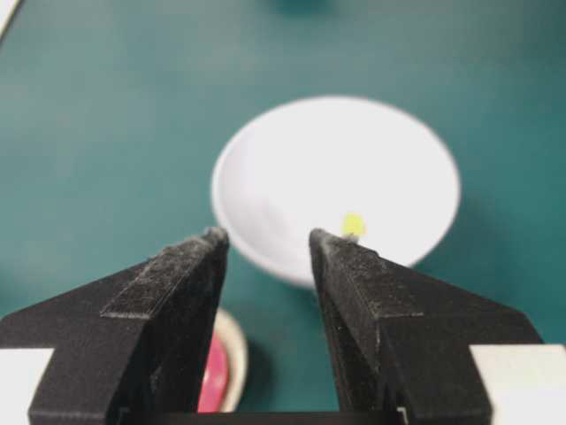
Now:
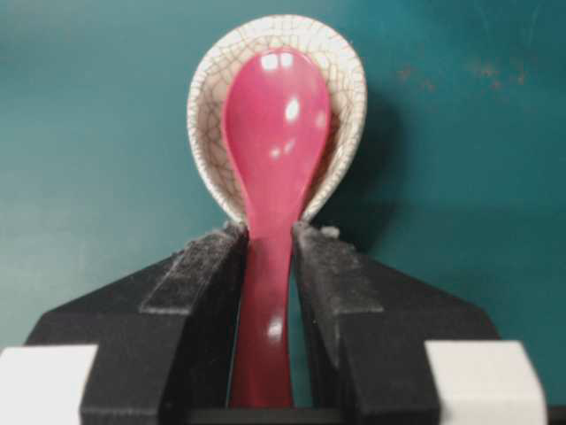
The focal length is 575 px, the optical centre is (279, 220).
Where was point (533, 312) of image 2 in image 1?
out of view
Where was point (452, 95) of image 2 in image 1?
[302, 352]
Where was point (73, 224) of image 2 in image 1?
out of view
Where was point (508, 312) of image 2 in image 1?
out of view
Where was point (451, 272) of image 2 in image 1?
out of view
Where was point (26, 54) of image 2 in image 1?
[29, 305]
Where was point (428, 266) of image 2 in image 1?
out of view
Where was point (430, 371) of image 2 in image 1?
on the gripper
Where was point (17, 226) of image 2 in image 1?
out of view
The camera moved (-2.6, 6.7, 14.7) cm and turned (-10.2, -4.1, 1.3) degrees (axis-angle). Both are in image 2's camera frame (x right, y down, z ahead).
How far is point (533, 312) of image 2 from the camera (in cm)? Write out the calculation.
In image 1: out of view, so can't triangulate
Estimated depth ≈ 18.5 cm
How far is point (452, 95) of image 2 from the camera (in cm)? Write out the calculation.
In image 1: (302, 352)
Lens distortion: small
Without the rotation = (302, 352) rotated by (10.2, 4.1, -1.3) degrees = (344, 247)
Shift in y = 247 − 95 = 152 px
Pixels from centre = 247 − 220 = 27 px
Depth = (focal length × move down − pixels from centre × move ahead) / shift = (575 × 6.7 − 27 × 14.7) / 152 = (3852.5 − 396.9) / 152 = 3455.6 / 152 = 22.7 cm
